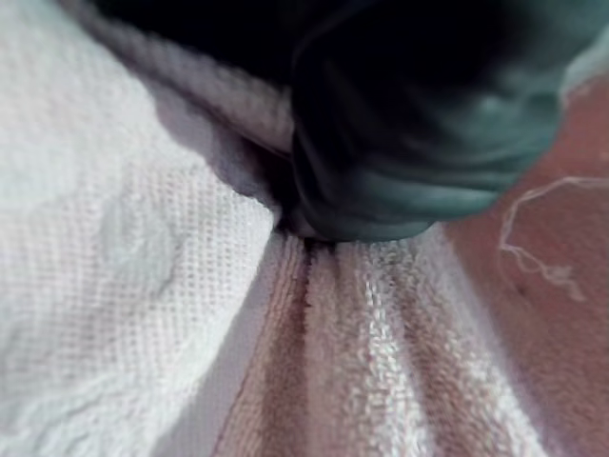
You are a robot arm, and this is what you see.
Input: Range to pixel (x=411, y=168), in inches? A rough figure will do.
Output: 3 inches.
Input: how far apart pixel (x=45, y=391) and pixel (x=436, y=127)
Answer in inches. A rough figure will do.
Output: 5 inches.
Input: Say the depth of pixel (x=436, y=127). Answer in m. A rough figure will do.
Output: 0.06 metres.
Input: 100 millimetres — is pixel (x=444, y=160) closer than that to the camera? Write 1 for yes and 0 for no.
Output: 1
